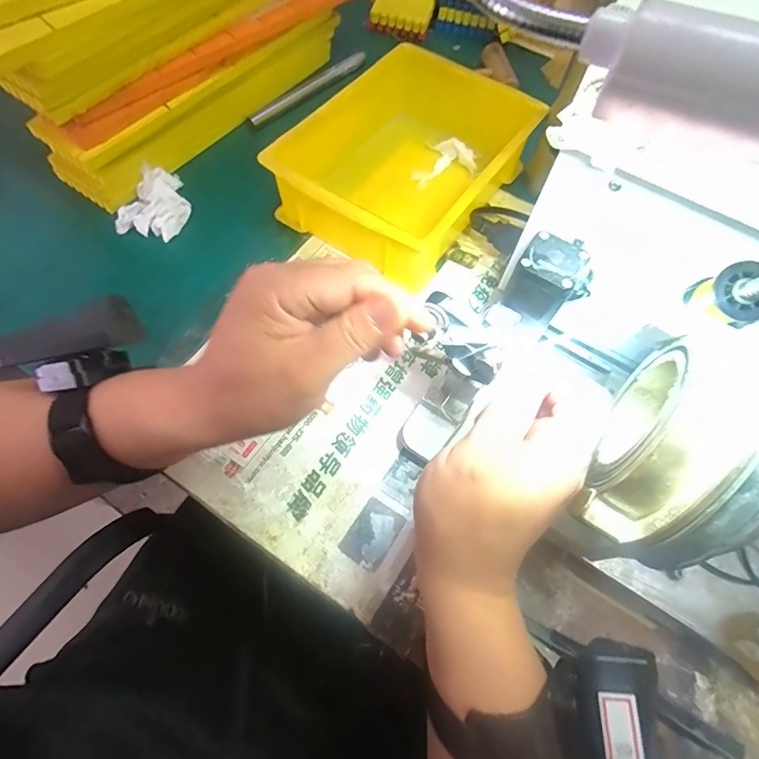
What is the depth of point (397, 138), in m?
0.411
